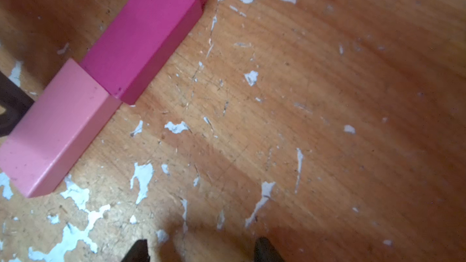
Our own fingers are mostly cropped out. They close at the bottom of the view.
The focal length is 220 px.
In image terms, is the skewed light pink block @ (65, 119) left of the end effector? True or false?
True.
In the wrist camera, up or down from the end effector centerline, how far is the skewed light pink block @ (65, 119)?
Up by 4.2cm.
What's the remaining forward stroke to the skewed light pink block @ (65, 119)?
Roughly 3.6cm.
